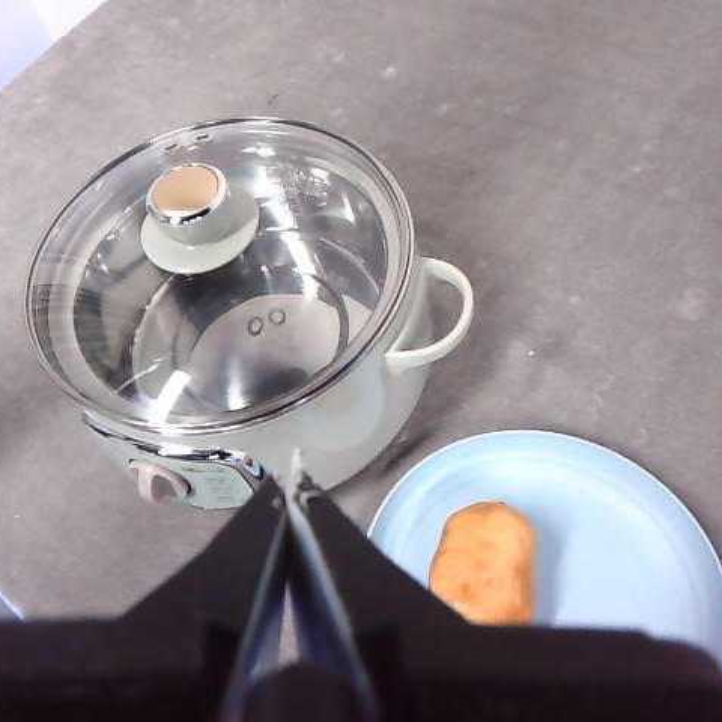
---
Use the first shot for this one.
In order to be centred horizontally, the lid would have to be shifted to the right.
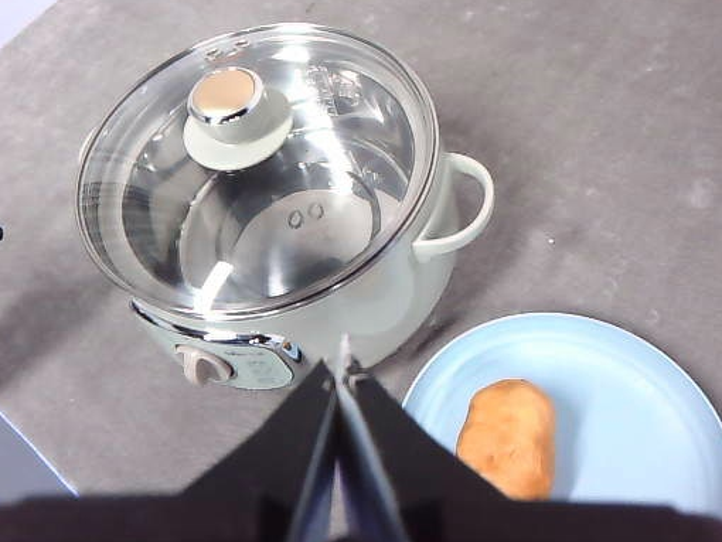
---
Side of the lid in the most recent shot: left.
